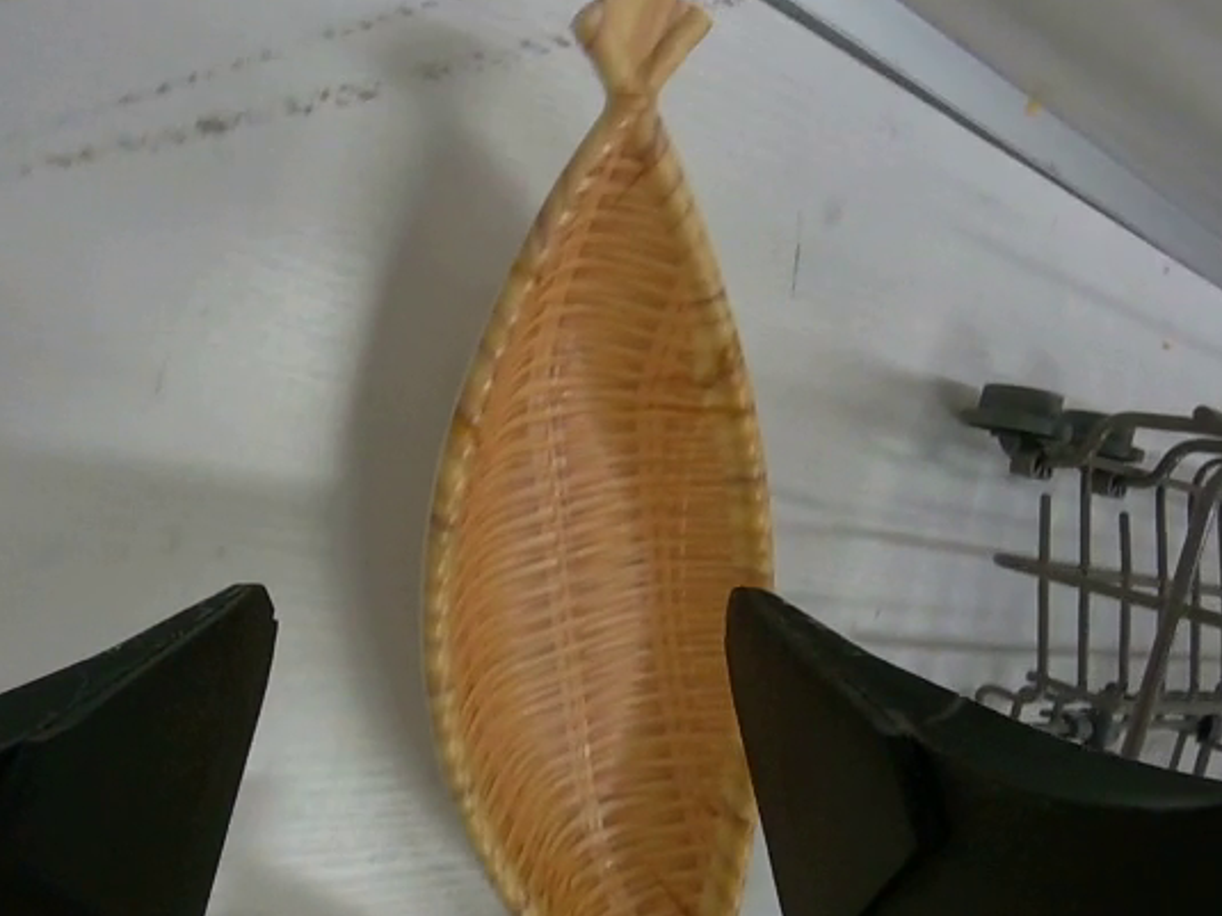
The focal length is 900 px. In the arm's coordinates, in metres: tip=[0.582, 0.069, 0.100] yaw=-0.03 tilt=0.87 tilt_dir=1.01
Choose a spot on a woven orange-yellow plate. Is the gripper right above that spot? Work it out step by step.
Woven orange-yellow plate: at (601, 485)
Going straight down, the gripper lands at: (348, 528)
Offset right in the picture ≈ 0.068 m
Offset up in the picture ≈ 0.006 m
Picture right, in the arm's axes = (cos(yaw), sin(yaw)) = (cos(-0.03), sin(-0.03)) = (1.000, -0.030)
Picture up, in the arm's axes = (-sin(yaw), cos(yaw)) = (0.030, 1.000)
Move = offset right × picture right + offset up × picture up = 0.068 × (1.000, -0.030) + 0.006 × (0.030, 1.000) = (0.068, 0.004) m
Goal = tip + move = (0.582, 0.069) + (0.068, 0.004) = (0.650, 0.073) m
Length of the move = √(0.068² + 0.004²) = 0.068 m
Lined up (within 0.02 m)? 0.068 ≥ 0.02, so no
